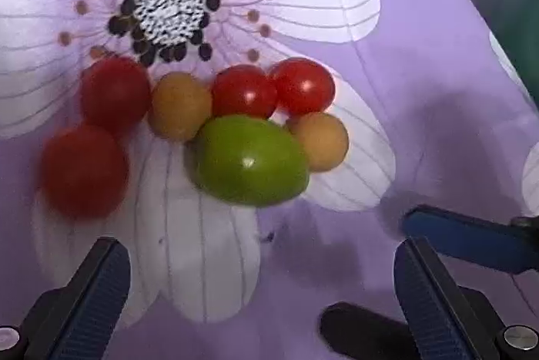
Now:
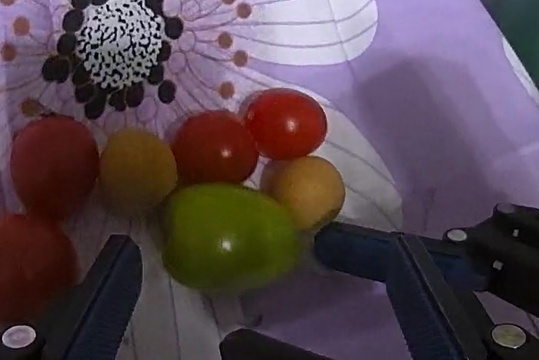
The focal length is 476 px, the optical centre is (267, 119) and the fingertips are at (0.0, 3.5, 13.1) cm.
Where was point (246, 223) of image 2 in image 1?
[266, 149]
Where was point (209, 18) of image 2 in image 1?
out of view
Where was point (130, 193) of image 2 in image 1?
[174, 121]
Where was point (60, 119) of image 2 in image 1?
[121, 60]
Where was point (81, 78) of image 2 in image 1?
[137, 34]
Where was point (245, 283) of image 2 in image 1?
[260, 201]
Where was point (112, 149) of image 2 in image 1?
[162, 87]
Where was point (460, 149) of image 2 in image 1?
[447, 121]
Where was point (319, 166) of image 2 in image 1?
[328, 120]
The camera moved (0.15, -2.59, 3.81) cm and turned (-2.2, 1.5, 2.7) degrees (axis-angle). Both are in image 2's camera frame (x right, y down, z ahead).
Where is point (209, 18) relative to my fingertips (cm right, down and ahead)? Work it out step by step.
In image 1: out of view, so can't triangulate
Depth ≈ 17.5 cm
Right of the camera = (x - centre x) × depth / focal length = (209 - 267) × 17.5 / 476 = -2.1 cm
Down from the camera = (y - centre y) × depth / focal length = (18 - 119) × 17.5 / 476 = -3.7 cm
From the fingertips = (right, down, depth) - fingertips = (-2.1, -3.7, 17.5) - (0.0, 3.5, 13.1) = (-2.1, -7.2, 4.4) cm
Between the fingers? no
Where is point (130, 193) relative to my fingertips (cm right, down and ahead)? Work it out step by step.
In image 1: (174, 121)
Lens distortion: small
Without the rotation = (174, 121) rotated by (2.2, -1.5, -2.7) degrees = (161, 107)
Disparity in y = 107 - 193 = -86 px
Pixels from centre = 107 - 119 = -12 px
Depth = (focal length × move down - pixels from centre × move ahead) / disparity = (476 × (-2.59) - (-12) × 3.81) / (-86) = (-1232.84 - (-45.72)) / (-86) = -1187.12 / (-86) = 13.8 cm
Right of the camera ≈ -4.1 cm
Down from the camera ≈ 2.2 cm
From the fingertips = (right, down, depth) - fingertips = (-4.1, 2.2, 13.8) - (0.0, 3.5, 13.1) = (-4.1, -1.3, 0.7) cm
Between the fingers? maybe
